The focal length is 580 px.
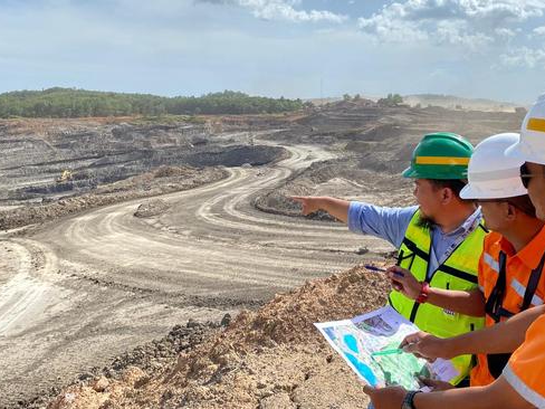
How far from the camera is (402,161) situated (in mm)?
24643

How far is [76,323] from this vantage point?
33.8 feet

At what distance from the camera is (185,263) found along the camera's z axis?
13576 millimetres

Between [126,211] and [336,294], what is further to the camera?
[126,211]

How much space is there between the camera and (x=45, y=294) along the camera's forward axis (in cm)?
1190

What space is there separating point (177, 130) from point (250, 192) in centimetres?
2467

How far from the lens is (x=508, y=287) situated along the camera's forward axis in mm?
2103

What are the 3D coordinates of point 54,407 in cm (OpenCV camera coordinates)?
(-226, 210, 612)

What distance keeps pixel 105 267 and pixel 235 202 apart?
745cm

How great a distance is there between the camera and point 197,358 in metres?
5.64

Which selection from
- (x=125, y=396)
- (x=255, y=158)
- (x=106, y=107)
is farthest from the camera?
(x=106, y=107)

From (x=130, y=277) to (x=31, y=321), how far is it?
98.4 inches

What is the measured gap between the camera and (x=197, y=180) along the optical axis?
24.5 meters

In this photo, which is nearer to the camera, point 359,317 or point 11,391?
point 359,317

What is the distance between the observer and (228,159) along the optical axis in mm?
32304

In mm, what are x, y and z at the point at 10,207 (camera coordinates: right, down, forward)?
(-9890, 105, 22436)

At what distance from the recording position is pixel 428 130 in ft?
117

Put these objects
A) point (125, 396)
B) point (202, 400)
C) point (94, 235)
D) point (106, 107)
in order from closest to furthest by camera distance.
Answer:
point (202, 400) → point (125, 396) → point (94, 235) → point (106, 107)

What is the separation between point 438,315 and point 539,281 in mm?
623

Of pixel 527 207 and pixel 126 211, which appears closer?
pixel 527 207

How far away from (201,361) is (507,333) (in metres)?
3.90

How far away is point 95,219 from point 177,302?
828cm

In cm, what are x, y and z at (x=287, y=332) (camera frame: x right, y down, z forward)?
(15, 125, 569)
